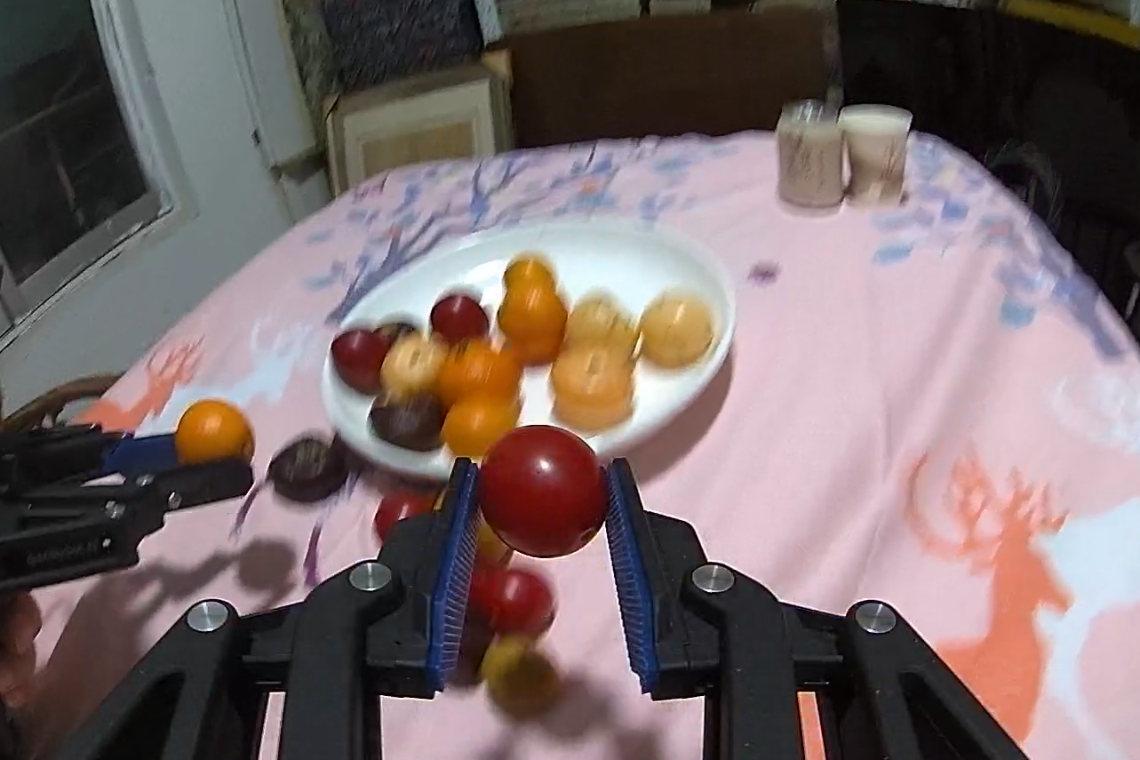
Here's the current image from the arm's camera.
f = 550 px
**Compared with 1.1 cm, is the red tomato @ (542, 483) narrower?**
no

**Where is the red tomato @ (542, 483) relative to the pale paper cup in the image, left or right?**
left

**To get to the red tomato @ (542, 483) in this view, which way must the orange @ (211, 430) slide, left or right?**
right

